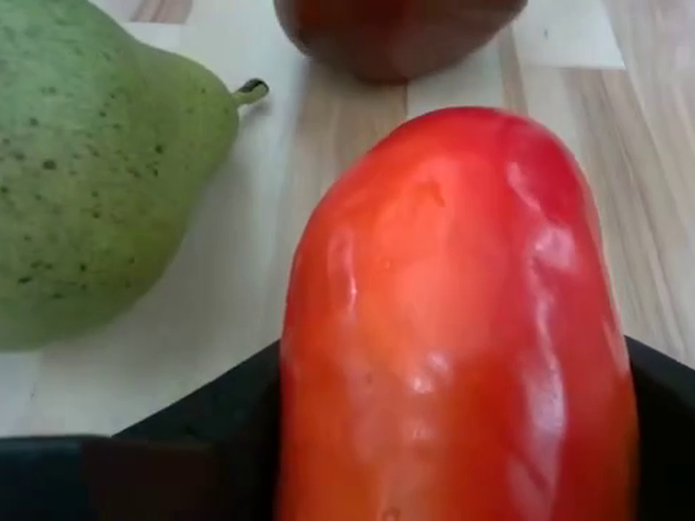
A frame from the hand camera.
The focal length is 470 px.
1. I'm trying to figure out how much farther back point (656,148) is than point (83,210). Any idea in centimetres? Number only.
7.0
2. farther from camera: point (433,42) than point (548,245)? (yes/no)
yes
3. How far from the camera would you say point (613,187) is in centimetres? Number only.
15.0
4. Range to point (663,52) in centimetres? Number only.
18.8
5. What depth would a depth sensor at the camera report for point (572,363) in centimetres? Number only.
6.3
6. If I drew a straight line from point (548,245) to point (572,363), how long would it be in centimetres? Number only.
1.8
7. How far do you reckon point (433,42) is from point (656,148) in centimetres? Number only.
8.9
